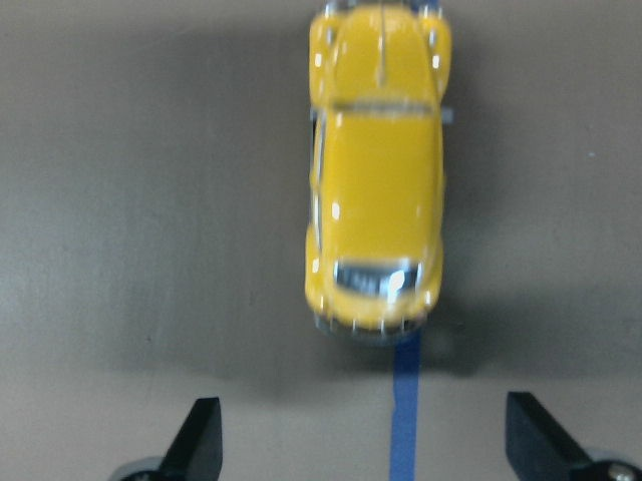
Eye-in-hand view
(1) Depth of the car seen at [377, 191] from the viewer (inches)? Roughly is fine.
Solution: 6
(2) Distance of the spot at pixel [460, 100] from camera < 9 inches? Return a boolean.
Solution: true
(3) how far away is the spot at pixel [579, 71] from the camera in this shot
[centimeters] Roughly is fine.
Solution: 18
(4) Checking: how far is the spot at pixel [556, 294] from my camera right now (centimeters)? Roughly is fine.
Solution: 18
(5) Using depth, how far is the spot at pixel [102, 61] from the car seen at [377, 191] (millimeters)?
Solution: 122
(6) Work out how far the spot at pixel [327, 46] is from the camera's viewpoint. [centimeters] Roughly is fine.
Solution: 15
